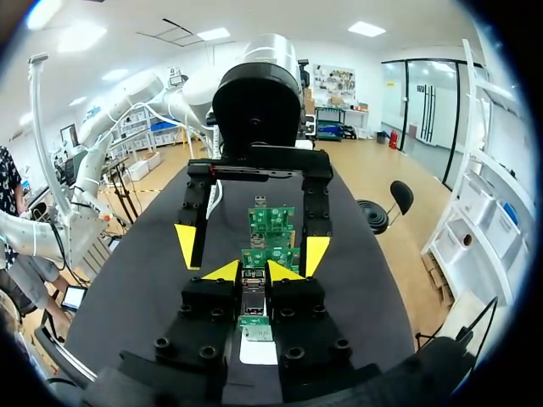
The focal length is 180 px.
how far behind the point at (385, 174), depth-wise, is the point at (176, 80)? 3.2 ft
Give me the depth of the point at (125, 130). 12.0 ft
Please report the distance between the lens and the point at (303, 48). 9.1 ft
Is the point at (209, 51) nearer the camera than the point at (119, 174) is? Write 1 for yes and 0 for no. 0
Work out how far the point at (409, 204) is from the point at (385, 174). 5.8 ft
For this image, determine the depth of the point at (409, 204). 2.5 ft
